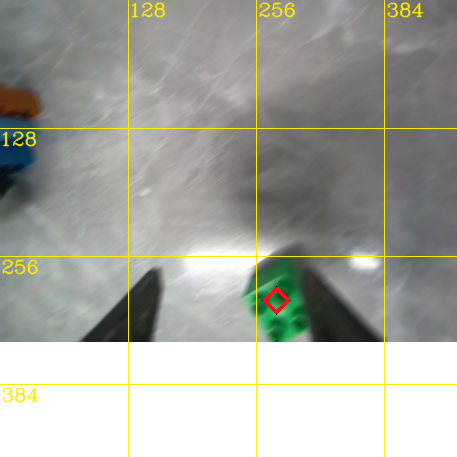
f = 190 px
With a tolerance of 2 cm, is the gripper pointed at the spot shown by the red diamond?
No
